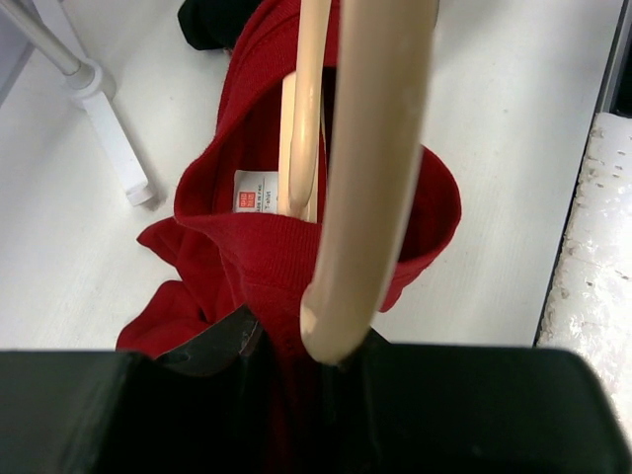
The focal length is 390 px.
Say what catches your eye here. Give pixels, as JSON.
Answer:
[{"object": "white tag", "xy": [255, 191]}, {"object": "wooden hanger", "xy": [370, 148]}]

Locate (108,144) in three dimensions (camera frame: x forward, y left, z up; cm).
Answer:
(45.0, 24.0, 11.6)

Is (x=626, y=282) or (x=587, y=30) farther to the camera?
(x=587, y=30)

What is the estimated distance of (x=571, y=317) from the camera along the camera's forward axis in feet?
1.265

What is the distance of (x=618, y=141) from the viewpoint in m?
0.420

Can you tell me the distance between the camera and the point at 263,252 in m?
0.105

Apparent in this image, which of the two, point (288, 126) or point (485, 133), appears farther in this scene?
point (485, 133)

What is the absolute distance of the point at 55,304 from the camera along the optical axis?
43.4cm

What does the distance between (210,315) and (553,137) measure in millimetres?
421

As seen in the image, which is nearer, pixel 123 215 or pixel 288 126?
pixel 288 126

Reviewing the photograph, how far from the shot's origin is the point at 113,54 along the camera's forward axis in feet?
1.650

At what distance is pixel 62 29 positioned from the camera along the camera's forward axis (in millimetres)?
497

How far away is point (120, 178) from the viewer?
438 mm

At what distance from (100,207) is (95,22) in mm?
268

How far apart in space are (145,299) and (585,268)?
470 millimetres

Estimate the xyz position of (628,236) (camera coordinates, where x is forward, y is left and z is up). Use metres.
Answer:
(0.398, -0.330, 0.007)

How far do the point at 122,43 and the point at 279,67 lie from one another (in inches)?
19.75

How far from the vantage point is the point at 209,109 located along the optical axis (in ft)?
1.552
